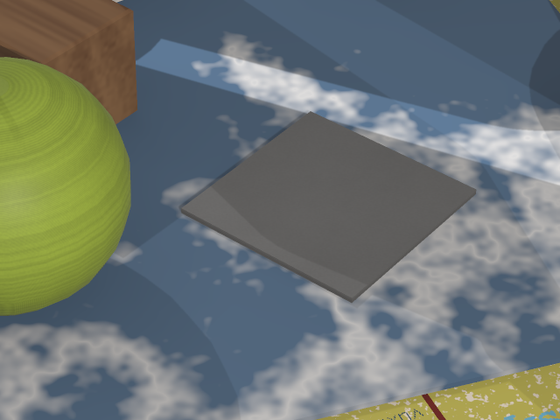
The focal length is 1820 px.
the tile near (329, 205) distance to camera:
59.7 cm.
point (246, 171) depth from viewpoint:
61.0 cm.
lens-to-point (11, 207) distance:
51.0 cm.
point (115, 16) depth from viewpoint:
60.8 cm.
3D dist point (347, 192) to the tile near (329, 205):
0.9 cm.
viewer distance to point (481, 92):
65.1 cm.
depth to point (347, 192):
60.3 cm.
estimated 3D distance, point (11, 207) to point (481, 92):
20.8 cm.
